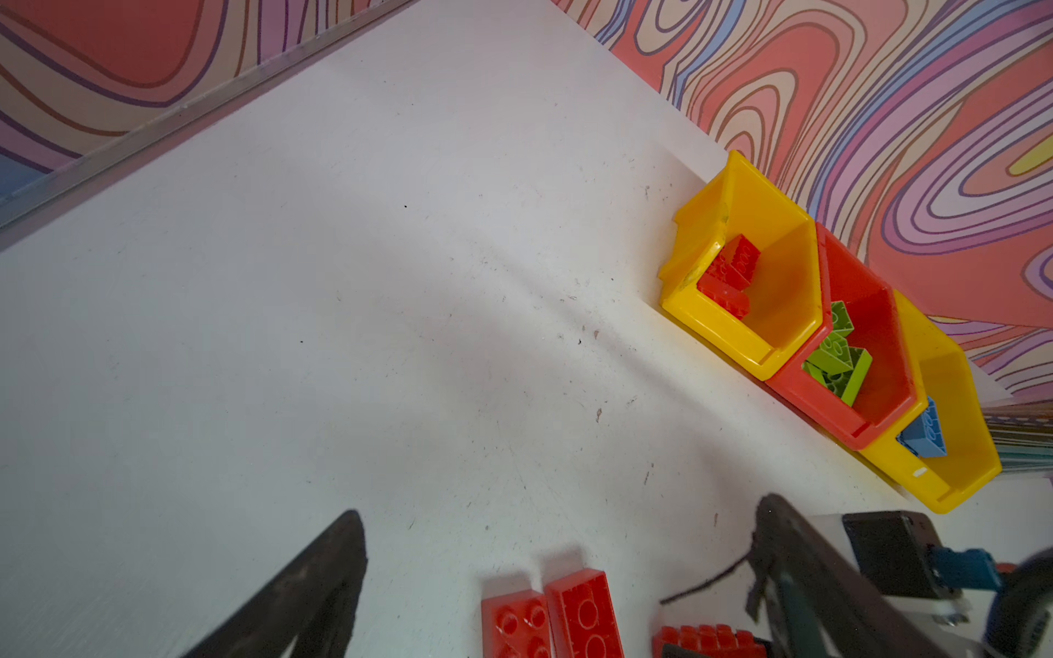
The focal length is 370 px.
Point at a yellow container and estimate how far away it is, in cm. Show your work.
Pixel: (729, 199)
Edge pixels: (679, 210), (814, 331)
Size in pixels = √((814 - 679)² + (331 - 210)²) = 181 px
True size ≈ 17.3 cm
Distance from the camera = focal length · true size / size in pixels = 370 · 17.3 / 181 = 35.4 cm
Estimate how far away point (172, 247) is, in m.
0.21
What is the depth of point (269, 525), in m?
0.18
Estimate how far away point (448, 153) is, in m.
0.32
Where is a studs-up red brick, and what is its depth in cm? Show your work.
Pixel: (513, 613)
Edge pixels: (482, 625), (549, 623)
Size in pixels = √((549 - 482)² + (625 - 623)²) = 67 px
True size ≈ 3.5 cm
Distance from the camera = focal length · true size / size in pixels = 370 · 3.5 / 67 = 19.3 cm
